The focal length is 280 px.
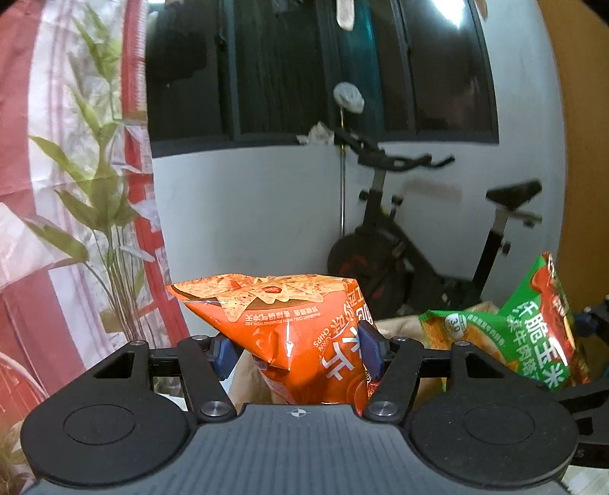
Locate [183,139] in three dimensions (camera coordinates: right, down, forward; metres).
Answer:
(-0.501, -0.508, 1.090)

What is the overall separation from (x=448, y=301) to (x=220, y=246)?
96.1cm

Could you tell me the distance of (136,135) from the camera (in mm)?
563

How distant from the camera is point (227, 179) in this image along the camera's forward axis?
1.123 metres

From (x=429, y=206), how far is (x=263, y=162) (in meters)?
0.837

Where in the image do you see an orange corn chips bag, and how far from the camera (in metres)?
(289, 328), 0.123 metres

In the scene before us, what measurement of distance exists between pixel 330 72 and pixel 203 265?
4.613 ft

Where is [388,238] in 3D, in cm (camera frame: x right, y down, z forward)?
(39.6, -8.4, 123.0)

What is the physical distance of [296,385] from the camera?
0.385 ft

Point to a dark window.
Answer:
(305, 65)

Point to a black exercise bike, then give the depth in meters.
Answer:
(411,244), 1.190 meters

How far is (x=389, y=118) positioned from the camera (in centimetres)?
149.2

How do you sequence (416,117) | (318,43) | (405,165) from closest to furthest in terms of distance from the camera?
1. (405,165)
2. (416,117)
3. (318,43)

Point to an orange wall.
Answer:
(579,152)

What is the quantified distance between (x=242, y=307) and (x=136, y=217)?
23.45 inches

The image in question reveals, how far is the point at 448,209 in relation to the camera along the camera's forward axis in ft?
4.076

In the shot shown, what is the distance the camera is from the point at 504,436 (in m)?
0.040

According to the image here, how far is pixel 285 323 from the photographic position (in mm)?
123

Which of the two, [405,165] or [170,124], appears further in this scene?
[170,124]

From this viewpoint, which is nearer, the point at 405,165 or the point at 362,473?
the point at 362,473

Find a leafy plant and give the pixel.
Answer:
(95, 198)

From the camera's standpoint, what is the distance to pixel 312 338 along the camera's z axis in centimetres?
12.4
